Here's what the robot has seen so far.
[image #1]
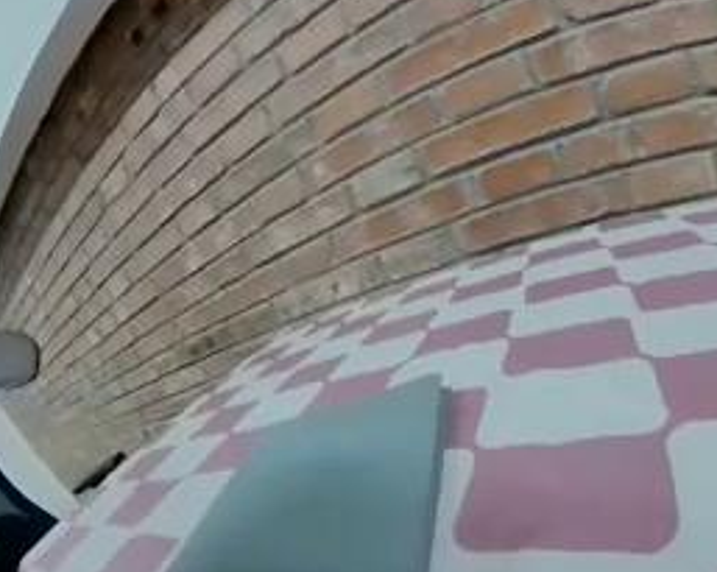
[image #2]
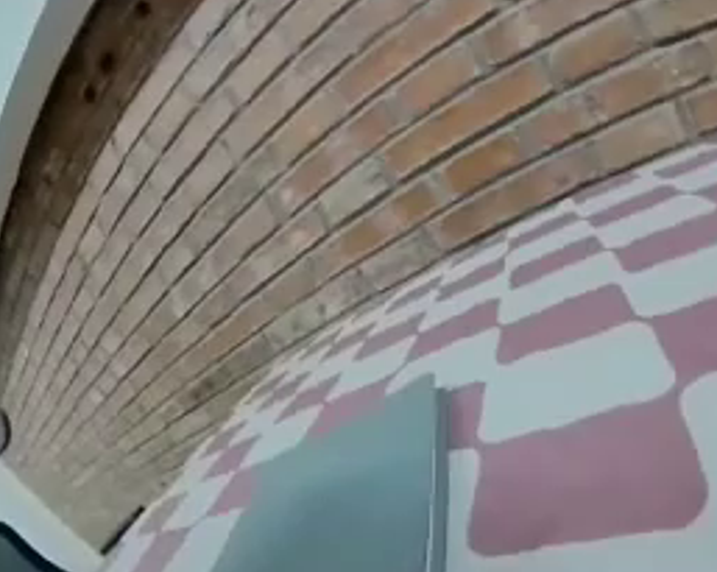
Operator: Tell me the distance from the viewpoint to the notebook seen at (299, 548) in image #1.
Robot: 6.3 inches.
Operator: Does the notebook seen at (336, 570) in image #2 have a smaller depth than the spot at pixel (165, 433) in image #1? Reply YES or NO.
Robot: YES.
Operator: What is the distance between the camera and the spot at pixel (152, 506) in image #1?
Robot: 11.8 inches.
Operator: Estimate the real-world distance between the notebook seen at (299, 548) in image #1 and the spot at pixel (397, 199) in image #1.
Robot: 22.0 inches.
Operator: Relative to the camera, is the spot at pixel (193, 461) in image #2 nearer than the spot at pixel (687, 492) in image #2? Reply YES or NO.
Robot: NO.
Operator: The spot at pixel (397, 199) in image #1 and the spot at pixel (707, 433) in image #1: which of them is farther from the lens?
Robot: The spot at pixel (397, 199) in image #1.
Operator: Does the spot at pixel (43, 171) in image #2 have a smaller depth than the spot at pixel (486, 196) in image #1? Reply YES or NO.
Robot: NO.
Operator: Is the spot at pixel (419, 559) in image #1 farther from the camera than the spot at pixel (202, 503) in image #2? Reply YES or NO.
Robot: NO.
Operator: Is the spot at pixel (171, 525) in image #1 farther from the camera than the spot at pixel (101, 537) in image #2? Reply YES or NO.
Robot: NO.
